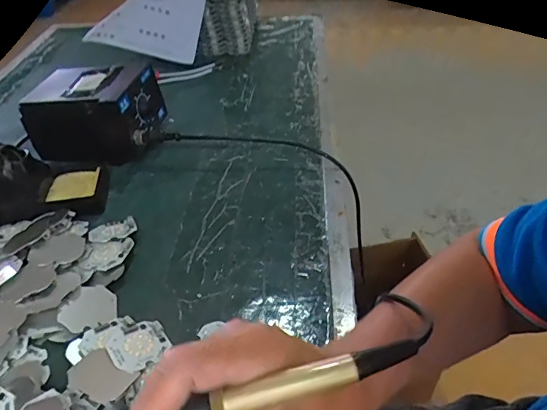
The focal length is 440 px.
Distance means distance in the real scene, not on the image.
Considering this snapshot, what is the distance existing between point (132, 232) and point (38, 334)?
13.1 cm

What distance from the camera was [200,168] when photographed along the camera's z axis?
55.8cm

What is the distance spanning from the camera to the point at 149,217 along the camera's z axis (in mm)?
489

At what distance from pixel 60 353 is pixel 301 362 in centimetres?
25.7

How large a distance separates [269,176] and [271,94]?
19.9 centimetres

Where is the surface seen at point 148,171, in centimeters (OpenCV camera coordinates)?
(-15.7, -4.2, 55.5)

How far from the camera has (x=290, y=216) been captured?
1.580ft

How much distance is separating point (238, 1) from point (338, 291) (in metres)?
0.567

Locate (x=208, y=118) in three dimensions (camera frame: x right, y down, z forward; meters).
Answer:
(-0.096, -0.127, 0.659)

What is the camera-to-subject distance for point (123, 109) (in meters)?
0.530

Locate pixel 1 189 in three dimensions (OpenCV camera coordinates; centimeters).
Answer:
(-28.9, -1.6, 47.1)

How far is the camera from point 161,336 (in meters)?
0.376

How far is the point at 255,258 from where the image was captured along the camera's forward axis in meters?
0.441

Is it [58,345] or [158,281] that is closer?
[58,345]

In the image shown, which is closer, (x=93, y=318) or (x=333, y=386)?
(x=333, y=386)

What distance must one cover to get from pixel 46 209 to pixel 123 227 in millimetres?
97

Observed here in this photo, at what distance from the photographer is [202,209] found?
0.496m

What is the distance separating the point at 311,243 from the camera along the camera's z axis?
1.482 ft

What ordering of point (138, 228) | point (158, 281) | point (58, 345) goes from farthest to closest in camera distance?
1. point (138, 228)
2. point (158, 281)
3. point (58, 345)

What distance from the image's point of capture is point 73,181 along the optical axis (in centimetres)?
52.0

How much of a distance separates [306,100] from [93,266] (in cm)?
39.0

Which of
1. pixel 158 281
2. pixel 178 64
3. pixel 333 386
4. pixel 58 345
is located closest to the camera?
pixel 333 386

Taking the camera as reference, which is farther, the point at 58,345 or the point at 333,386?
the point at 58,345
